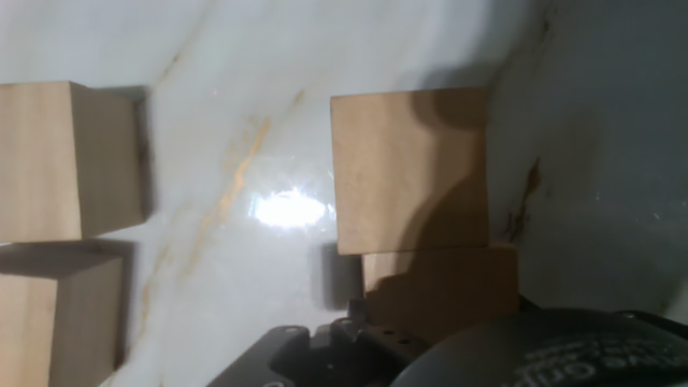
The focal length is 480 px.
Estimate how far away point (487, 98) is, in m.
0.237
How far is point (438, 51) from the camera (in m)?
0.236
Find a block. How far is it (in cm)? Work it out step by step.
Location: (70, 191)
Edges: (71, 83), (71, 239)
Size in the image = 239 - 83 = 156 px
Real size ~ 5.9 cm
Depth = focal length * real size / size in the image = 480 * 5.9 / 156 = 18.2 cm
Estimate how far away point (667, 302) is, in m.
0.242
